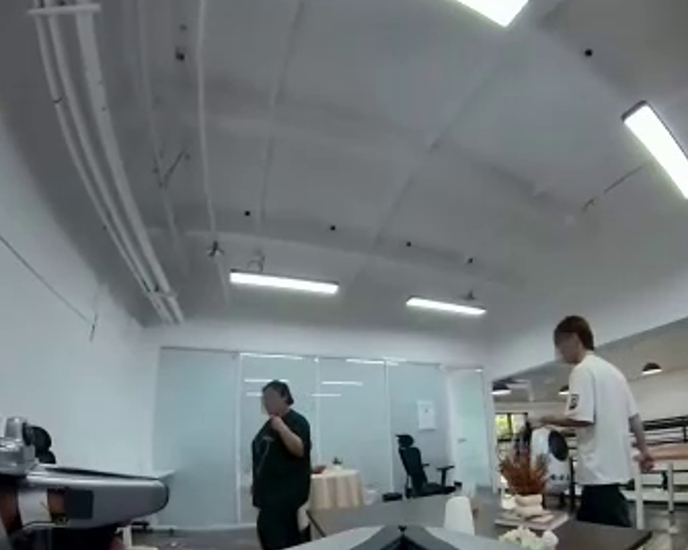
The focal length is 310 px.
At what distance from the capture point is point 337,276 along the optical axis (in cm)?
473.7

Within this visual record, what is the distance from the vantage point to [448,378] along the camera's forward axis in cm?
472.6

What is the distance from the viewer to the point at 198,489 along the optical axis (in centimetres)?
309.2

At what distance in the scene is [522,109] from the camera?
8.074ft

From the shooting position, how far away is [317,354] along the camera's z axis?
438.6 cm

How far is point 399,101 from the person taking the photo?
103.28 inches

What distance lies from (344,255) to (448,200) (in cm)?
153.1

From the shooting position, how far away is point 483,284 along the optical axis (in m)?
4.731

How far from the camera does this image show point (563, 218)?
3373 millimetres

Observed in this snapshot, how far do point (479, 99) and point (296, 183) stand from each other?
1937 millimetres

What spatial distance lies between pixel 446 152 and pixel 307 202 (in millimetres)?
1596

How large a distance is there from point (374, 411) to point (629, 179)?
4.401 meters

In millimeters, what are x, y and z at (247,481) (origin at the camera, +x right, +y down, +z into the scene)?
(-1311, 2438, 3272)

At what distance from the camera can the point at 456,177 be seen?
3.206 meters

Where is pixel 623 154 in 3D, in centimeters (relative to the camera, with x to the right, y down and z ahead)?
(268.5, -144.5, 246.4)

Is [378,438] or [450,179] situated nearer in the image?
[450,179]

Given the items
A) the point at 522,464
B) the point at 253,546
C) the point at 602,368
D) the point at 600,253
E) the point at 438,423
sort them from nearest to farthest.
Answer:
the point at 522,464, the point at 602,368, the point at 253,546, the point at 600,253, the point at 438,423

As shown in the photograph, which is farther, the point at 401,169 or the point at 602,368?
the point at 401,169

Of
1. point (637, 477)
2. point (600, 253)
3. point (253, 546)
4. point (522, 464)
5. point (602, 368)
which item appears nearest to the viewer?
point (522, 464)

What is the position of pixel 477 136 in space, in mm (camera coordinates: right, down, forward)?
(1183, -1365, 2799)

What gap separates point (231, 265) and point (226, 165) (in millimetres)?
1599

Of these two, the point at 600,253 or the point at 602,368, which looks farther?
the point at 600,253

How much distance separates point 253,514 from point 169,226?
11.242 feet
